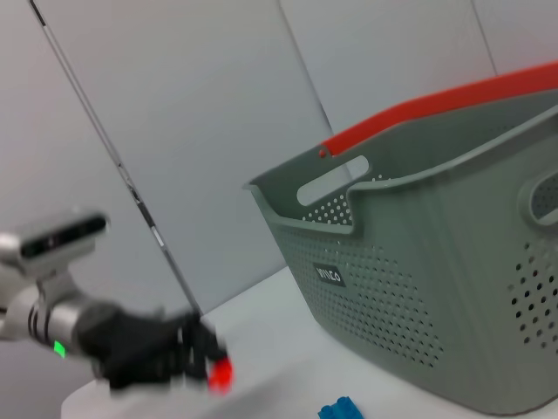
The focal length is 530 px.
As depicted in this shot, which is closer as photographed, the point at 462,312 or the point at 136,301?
the point at 462,312

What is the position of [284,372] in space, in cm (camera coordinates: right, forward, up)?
(0.0, 59.0, -18.0)

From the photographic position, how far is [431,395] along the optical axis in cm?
44.4

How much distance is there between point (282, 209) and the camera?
25.77 inches

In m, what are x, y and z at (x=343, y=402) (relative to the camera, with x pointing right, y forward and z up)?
(0.053, 0.470, -0.170)

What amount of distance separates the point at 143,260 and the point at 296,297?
0.27m

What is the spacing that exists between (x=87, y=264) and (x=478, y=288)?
65.6cm

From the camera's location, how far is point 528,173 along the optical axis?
1.091ft

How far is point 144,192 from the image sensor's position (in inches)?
33.44

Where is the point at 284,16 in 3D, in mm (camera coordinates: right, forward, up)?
(0, 890, 326)

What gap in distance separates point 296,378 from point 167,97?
49.7 cm

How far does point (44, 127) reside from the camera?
793 millimetres

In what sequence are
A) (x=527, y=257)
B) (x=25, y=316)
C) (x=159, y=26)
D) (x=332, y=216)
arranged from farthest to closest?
1. (x=159, y=26)
2. (x=332, y=216)
3. (x=25, y=316)
4. (x=527, y=257)

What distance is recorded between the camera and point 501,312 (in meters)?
0.35

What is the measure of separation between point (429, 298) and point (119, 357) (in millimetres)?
266

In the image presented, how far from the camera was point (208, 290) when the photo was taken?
89.9cm

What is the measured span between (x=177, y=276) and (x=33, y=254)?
442 millimetres

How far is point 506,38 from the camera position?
0.56m

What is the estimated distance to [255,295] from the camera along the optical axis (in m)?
0.86

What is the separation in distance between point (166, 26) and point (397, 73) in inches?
14.46

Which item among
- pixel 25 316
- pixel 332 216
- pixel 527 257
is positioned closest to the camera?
pixel 527 257

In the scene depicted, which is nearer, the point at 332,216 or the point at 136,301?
the point at 332,216

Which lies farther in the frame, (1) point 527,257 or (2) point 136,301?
(2) point 136,301
